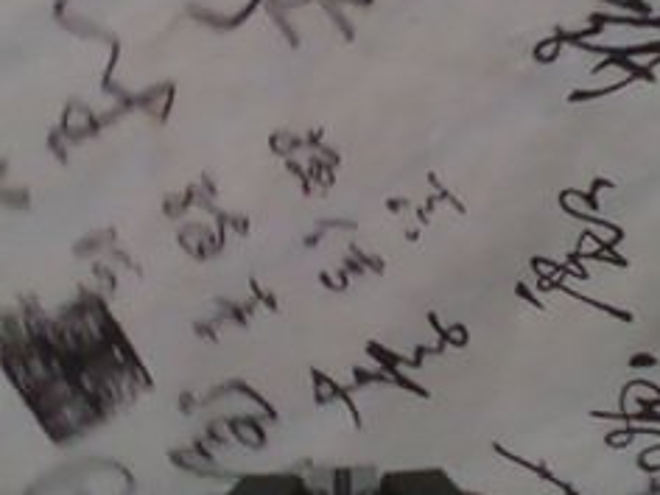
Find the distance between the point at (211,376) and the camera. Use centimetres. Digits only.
33.9
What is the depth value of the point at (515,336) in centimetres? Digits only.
34.6
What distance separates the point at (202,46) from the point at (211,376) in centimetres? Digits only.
8.7
